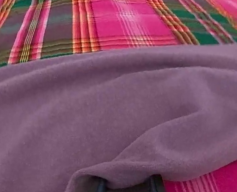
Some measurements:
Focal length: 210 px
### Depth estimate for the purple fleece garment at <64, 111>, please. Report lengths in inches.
6.1 inches

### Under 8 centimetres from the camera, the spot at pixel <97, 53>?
no

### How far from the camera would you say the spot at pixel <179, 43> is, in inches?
9.8 inches

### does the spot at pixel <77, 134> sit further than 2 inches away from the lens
yes

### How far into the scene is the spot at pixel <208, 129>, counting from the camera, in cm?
14.4 centimetres

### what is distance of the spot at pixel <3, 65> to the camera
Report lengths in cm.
20.7 centimetres

